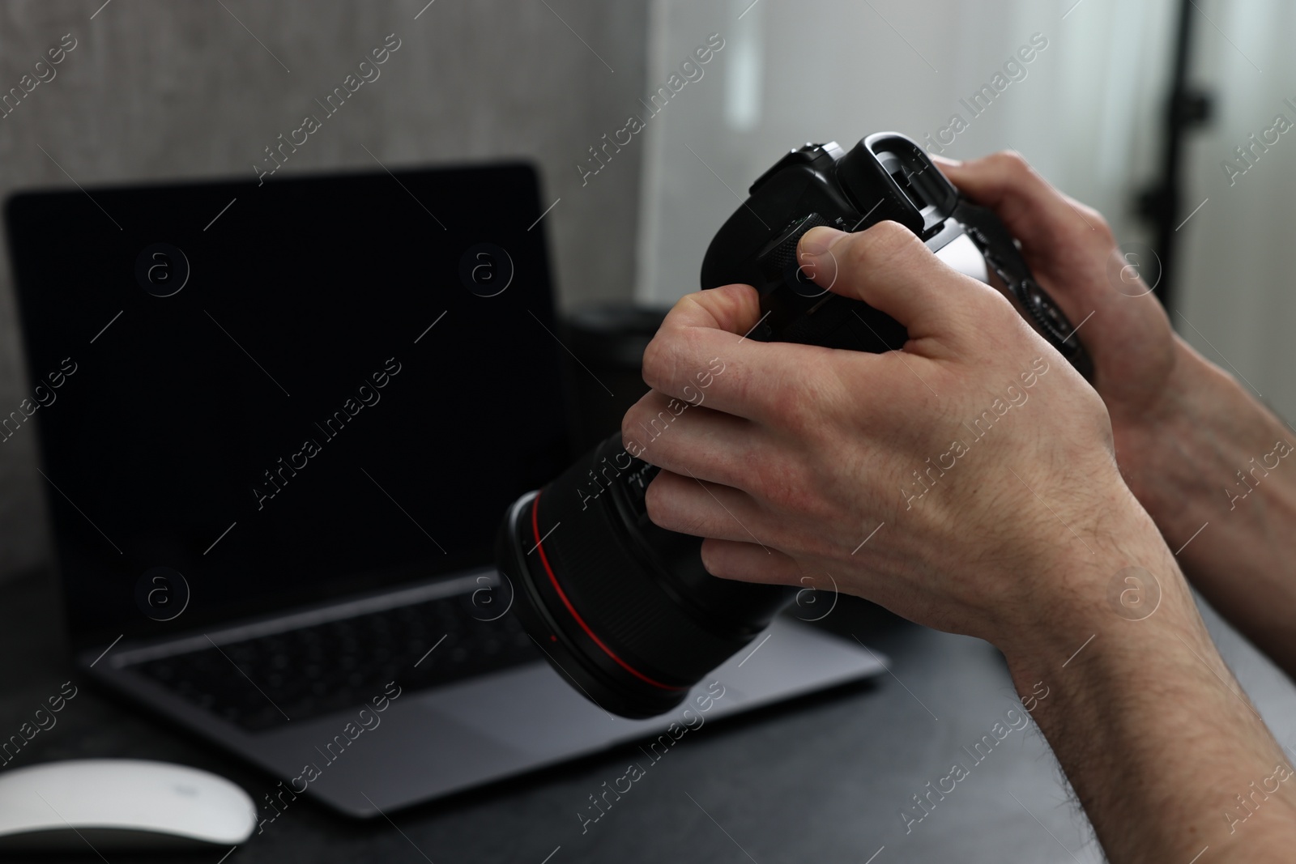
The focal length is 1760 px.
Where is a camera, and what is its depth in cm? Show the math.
Pixel: (595, 505)
Edges: (559, 671), (932, 163)
Apparent span = √((932 − 559)² + (671 − 163)²) = 630 px
True span ≈ 23.9 cm
Distance = focal length × true span ÷ apparent span = 1760 × 23.9 ÷ 630 = 66.8 cm
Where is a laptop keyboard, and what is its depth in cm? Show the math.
Pixel: (343, 661)
Edges: (140, 673), (525, 634)
Apparent span = √((525 − 140)² + (673 − 634)²) = 387 px
True span ≈ 18.5 cm
Distance = focal length × true span ÷ apparent span = 1760 × 18.5 ÷ 387 = 84.1 cm
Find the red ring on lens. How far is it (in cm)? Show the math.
Pixel: (573, 609)
Edges: (531, 503), (664, 689)
Apparent span = √((664 − 531)² + (689 − 503)²) = 229 px
True span ≈ 8.8 cm
Distance = focal length × true span ÷ apparent span = 1760 × 8.8 ÷ 229 = 67.6 cm
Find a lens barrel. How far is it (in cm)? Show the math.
Pixel: (624, 587)
Edges: (528, 494), (706, 673)
Apparent span = √((706 − 528)² + (673 − 494)²) = 252 px
True span ≈ 9.6 cm
Distance = focal length × true span ÷ apparent span = 1760 × 9.6 ÷ 252 = 67.0 cm
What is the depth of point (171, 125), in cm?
98.3
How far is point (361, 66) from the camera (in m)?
1.110
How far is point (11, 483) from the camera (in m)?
0.960
